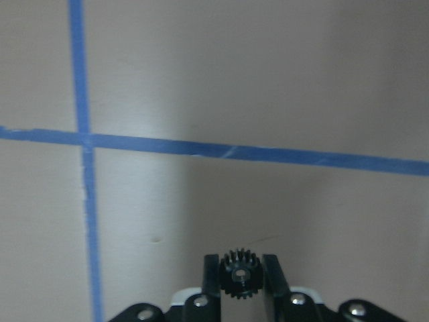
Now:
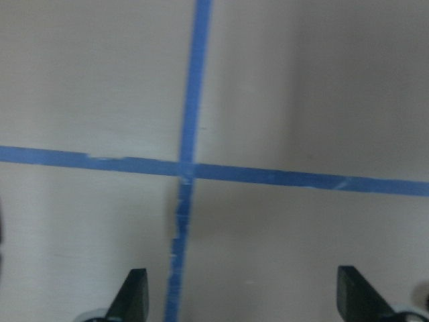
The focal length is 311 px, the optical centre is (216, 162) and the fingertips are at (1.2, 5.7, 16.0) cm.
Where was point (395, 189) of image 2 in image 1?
[282, 158]
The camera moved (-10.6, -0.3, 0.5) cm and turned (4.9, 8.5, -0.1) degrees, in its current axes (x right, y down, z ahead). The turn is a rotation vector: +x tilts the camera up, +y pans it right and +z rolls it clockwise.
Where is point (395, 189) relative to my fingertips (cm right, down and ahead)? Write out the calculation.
Same point in image 1: (282, 158)
Lens distortion: small
With the camera's turn undone = (282, 158) rotated by (-4.9, -8.5, 0.1) degrees = (235, 185)
Shift in x = 235 - 395 = -160 px
Pixels from centre = 235 - 216 = 19 px
Depth = (focal length · move right - pixels from centre · move ahead) / shift = (311 · (-10.6) - 19 · 0.5) / (-160) = (-3296.6 - 9.5) / (-160) = -3306.1 / (-160) = 20.7 cm
Right of the camera = (x - centre x) · depth / focal length = (395 - 216) · 20.7 / 311 = 11.9 cm
Down from the camera = (y - centre y) · depth / focal length = (189 - 162) · 20.7 / 311 = 1.8 cm
From the fingertips = (right, down, depth) - fingertips = (11.9, 1.8, 20.7) - (1.2, 5.7, 16.0) = (10.7, -3.9, 4.7) cm
Would closing now pinch that exact spot? no
